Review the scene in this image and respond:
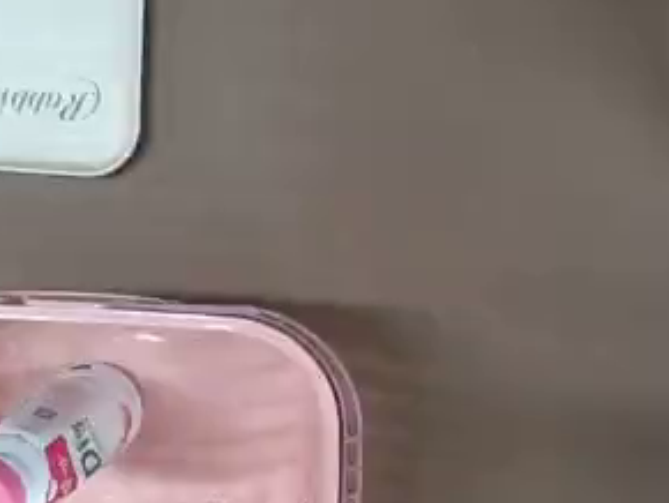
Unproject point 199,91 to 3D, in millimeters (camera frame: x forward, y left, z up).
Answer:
(604, 89, 104)

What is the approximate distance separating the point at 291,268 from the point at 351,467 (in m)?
0.20

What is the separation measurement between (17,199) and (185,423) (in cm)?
18.9

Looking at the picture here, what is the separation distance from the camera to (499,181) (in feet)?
1.98

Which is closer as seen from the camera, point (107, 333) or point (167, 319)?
point (167, 319)

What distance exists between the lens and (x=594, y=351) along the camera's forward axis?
0.61 meters

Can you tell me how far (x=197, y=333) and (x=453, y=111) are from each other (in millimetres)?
226

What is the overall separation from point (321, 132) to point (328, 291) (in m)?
0.11

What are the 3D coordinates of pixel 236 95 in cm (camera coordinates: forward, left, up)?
(60.4, 6.4, 10.1)

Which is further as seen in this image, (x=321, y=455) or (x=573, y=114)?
(x=573, y=114)

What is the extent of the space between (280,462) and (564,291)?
0.746 ft

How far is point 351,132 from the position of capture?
60.4cm

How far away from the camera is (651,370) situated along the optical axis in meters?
0.61

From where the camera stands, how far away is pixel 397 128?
603 millimetres

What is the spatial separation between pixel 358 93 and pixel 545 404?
246mm

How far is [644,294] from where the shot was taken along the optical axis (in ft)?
1.99

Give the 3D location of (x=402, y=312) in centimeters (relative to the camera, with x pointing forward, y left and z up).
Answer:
(61.0, -4.6, -4.2)

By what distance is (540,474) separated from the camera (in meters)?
0.61

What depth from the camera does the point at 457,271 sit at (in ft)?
1.99

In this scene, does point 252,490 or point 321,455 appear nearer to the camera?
point 321,455

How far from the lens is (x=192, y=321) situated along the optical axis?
44.2cm
